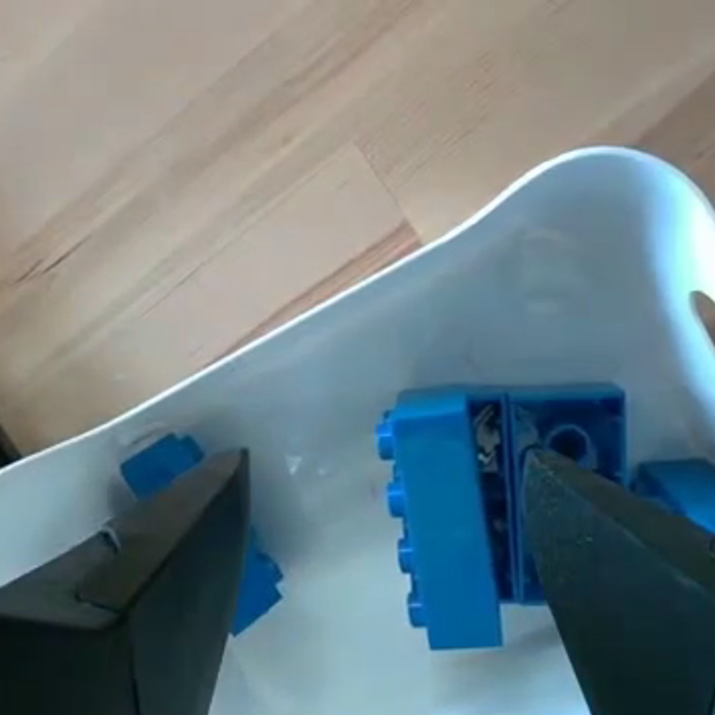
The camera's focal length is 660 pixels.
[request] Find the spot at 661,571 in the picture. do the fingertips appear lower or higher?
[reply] Higher.
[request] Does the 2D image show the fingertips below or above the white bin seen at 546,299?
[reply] Below.
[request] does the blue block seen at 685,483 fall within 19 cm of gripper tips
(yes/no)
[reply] Yes.
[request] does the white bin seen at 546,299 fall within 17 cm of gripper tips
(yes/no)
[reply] Yes.
